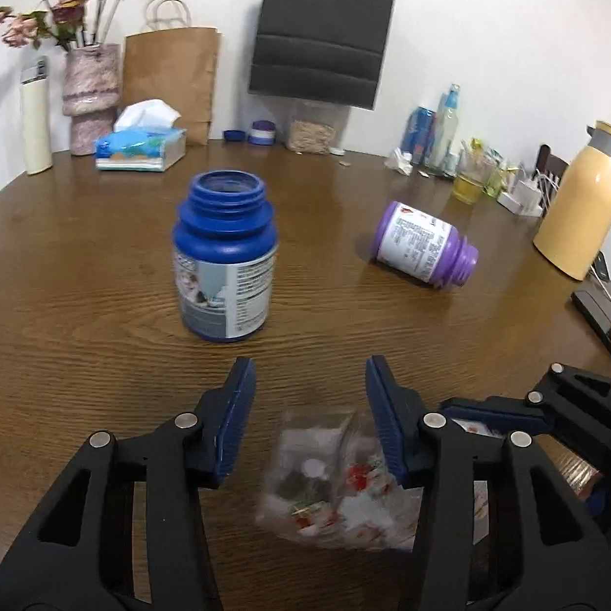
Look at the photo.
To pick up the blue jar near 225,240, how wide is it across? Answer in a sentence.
I'd say 0.057 meters.
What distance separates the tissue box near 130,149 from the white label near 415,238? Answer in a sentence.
I'd say 0.425 meters.
